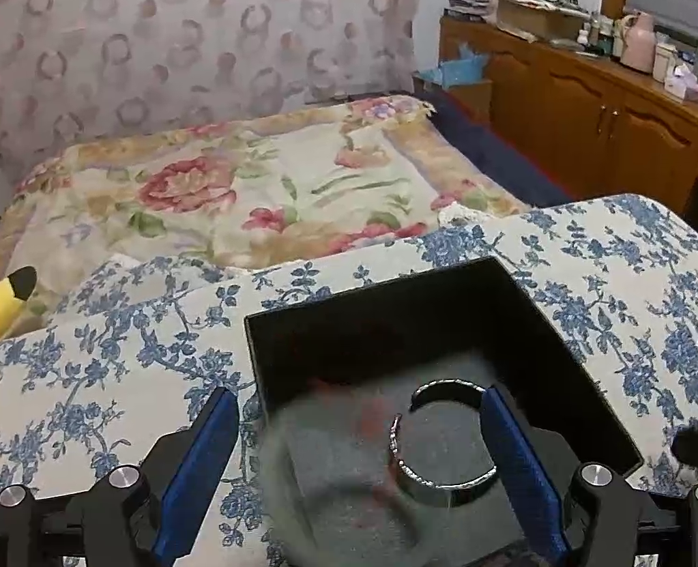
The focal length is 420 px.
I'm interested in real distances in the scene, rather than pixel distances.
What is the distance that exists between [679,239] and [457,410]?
30.8cm

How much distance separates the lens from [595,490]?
6.4cm

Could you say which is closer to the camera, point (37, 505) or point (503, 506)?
point (37, 505)

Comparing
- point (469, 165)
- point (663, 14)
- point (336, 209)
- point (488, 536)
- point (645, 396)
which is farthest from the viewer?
point (663, 14)

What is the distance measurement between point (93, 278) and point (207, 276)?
22.3 centimetres

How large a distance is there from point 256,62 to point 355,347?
1.925 meters

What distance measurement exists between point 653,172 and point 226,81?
1.811 metres

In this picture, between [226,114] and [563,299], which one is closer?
[563,299]

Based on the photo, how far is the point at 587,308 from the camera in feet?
0.841

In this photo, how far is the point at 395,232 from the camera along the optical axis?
773mm

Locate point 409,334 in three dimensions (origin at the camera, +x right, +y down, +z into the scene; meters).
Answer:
(0.031, 0.027, 0.218)

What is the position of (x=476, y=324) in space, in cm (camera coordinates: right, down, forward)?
(7.0, 2.3, 22.4)

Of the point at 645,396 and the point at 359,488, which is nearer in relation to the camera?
the point at 359,488

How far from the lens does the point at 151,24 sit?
1.437 metres

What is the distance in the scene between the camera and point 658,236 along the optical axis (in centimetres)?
32.0

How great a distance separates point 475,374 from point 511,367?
2.2 centimetres

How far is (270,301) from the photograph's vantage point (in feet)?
0.880

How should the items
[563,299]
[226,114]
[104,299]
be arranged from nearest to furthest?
[563,299], [104,299], [226,114]

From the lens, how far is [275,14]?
5.330 ft

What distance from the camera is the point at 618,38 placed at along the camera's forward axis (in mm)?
1226

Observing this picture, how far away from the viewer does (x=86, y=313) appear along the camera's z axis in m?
0.546

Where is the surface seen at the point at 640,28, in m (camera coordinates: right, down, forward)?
(1.083, -0.963, 1.069)
